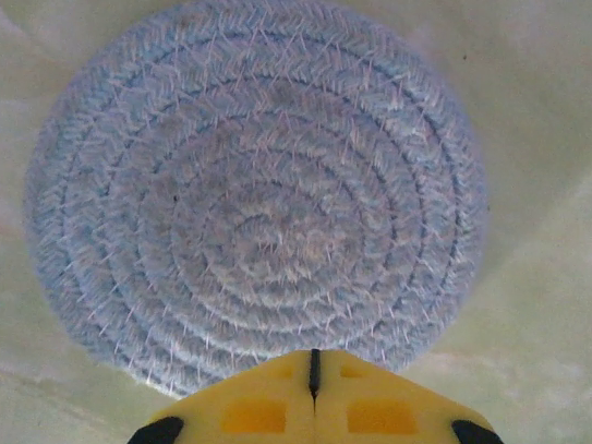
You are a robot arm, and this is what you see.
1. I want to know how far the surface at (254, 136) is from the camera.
approximately 4.0 inches
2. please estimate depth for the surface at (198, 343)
approximately 4.6 inches
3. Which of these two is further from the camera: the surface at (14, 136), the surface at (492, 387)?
the surface at (492, 387)
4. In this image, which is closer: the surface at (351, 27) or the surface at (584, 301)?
the surface at (351, 27)
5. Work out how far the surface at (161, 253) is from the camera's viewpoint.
approximately 4.3 inches
